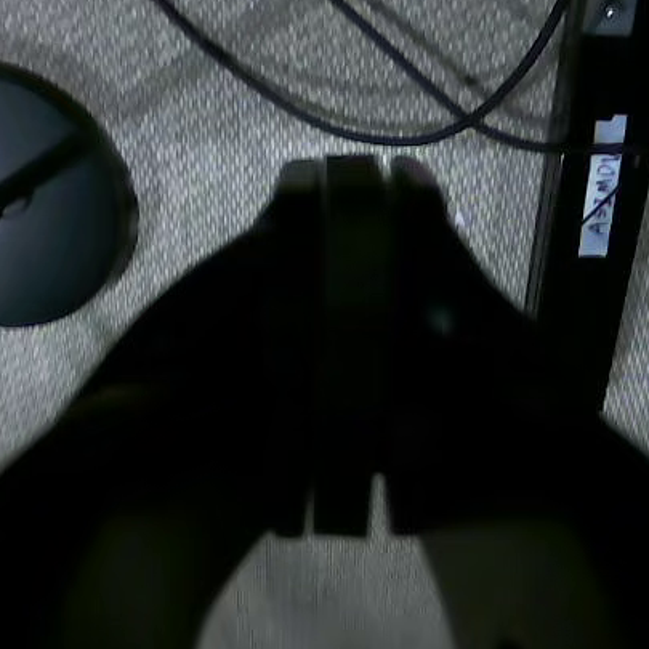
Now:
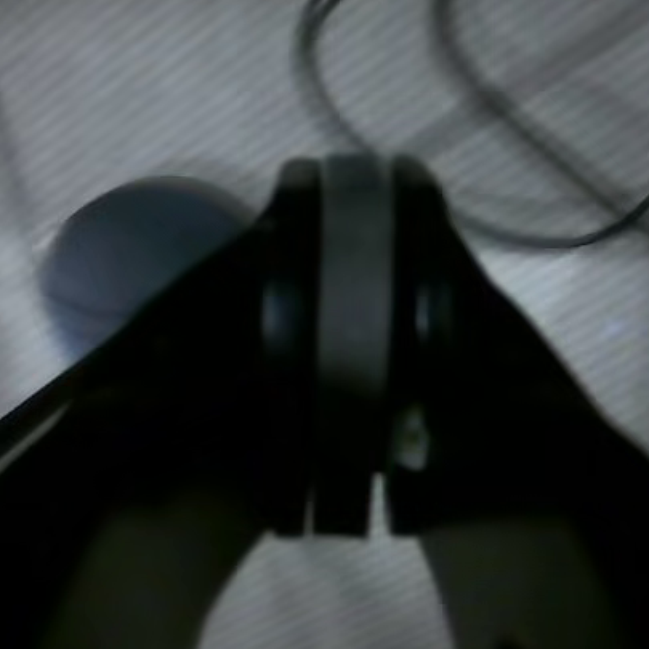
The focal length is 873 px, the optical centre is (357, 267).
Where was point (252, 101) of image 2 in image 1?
out of view
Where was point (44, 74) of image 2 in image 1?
out of view
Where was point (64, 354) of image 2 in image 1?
out of view
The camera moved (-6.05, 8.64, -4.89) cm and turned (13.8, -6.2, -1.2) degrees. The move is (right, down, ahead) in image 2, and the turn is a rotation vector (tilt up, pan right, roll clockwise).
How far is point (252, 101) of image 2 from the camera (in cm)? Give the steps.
Same point in image 1: out of view, so can't triangulate
Depth ≈ 81.3 cm
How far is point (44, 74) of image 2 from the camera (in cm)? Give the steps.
Same point in image 1: out of view, so can't triangulate
Depth ≈ 84.0 cm
